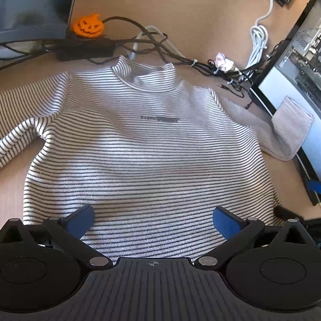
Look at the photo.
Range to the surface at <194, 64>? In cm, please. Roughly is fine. 39 cm
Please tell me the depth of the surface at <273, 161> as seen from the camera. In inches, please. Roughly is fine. 13 in
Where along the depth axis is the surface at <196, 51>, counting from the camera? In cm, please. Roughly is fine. 41 cm
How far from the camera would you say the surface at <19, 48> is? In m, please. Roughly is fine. 0.21 m
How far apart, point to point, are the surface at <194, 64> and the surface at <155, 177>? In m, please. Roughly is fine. 0.33 m
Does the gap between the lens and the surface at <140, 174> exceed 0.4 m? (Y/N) N
